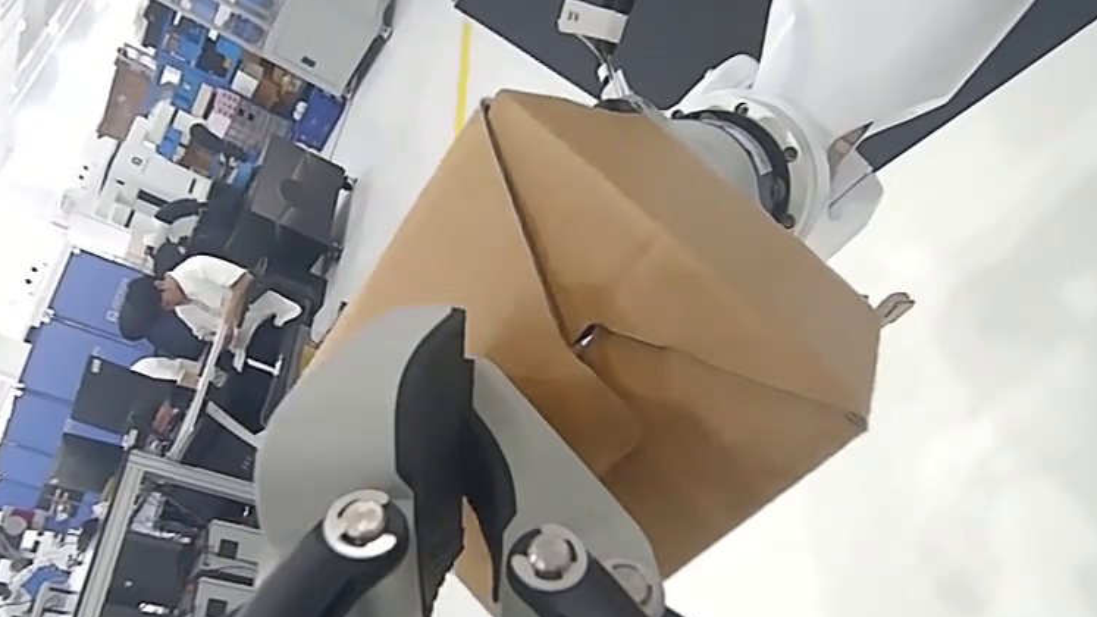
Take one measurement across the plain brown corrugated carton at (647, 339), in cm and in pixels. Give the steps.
True size: about 8.4 cm
Edges: (427, 186), (822, 461)
Apparent size = sqrt((822 - 427)^2 + (461 - 186)^2) = 481 px
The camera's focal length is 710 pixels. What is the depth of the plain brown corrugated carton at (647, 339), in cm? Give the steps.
Distance from the camera = focal length * true size / apparent size = 710 * 8.4 / 481 = 12.4 cm
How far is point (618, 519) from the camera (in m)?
0.096
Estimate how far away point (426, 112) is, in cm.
415.4
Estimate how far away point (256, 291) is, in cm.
361.3
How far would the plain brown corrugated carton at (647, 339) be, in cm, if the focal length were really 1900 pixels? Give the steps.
Distance from the camera = focal length * true size / apparent size = 1900 * 8.4 / 481 = 33.2 cm
